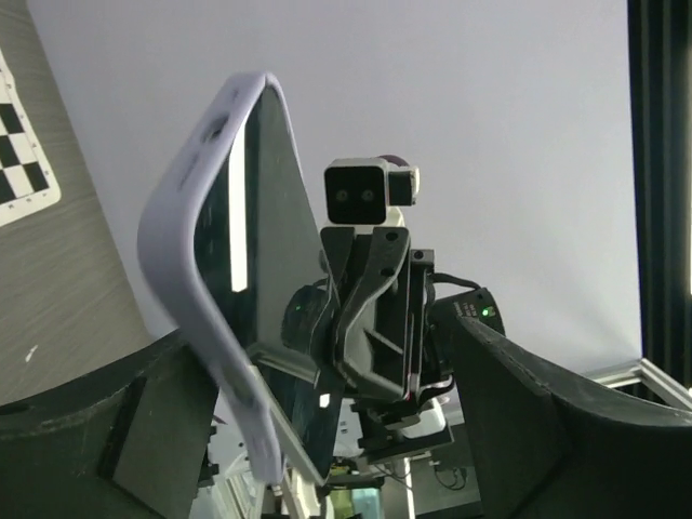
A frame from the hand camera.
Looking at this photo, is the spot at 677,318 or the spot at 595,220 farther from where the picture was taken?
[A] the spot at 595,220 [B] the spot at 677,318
B
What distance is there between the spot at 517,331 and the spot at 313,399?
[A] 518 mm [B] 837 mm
B
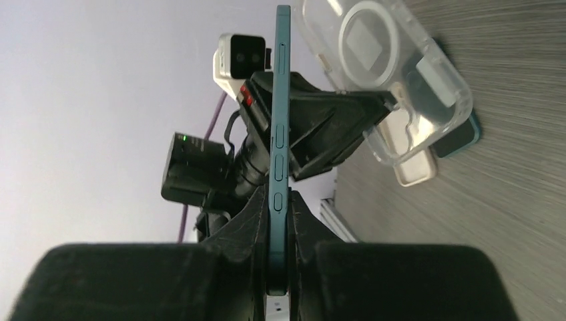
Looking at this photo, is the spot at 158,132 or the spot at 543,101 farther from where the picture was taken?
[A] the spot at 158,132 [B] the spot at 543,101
A
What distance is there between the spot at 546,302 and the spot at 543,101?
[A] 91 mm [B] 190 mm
B
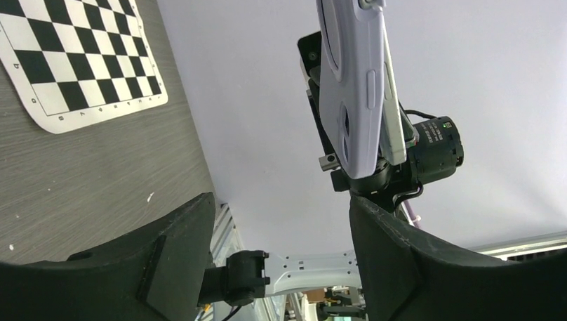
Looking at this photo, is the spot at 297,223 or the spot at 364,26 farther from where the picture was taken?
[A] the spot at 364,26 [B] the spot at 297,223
B
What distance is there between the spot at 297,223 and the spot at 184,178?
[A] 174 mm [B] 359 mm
B
